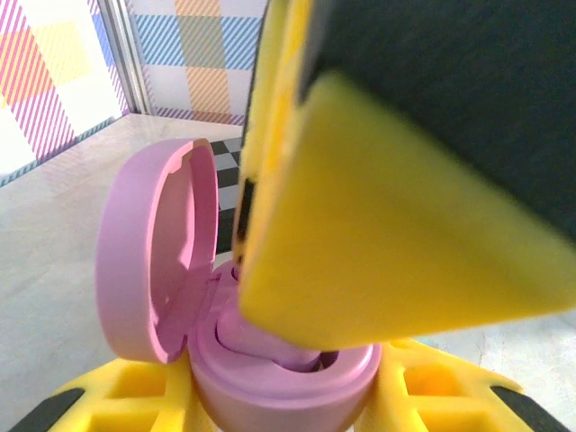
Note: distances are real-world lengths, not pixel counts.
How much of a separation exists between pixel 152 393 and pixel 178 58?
727 mm

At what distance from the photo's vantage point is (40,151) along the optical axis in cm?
56.3

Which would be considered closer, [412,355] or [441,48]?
[441,48]

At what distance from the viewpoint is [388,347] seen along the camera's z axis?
7.3cm

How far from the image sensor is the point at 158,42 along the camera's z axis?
67.5 centimetres

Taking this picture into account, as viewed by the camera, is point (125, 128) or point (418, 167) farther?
point (125, 128)

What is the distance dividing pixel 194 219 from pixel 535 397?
27.8 cm

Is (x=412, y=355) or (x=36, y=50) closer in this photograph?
(x=412, y=355)

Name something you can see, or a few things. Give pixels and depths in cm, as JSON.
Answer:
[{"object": "lid", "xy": [148, 252], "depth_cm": 4.9}]

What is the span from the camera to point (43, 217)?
422mm

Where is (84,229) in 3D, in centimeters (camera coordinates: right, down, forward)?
(-22.7, 1.5, 40.1)

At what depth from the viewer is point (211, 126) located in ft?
2.068

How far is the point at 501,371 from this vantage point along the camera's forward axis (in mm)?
260

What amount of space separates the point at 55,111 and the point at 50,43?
0.104 m

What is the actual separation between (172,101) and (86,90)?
0.162 m

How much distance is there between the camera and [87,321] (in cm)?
30.1

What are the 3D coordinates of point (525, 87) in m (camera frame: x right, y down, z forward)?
(0.019, -0.010, 0.027)

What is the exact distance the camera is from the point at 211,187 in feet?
0.322
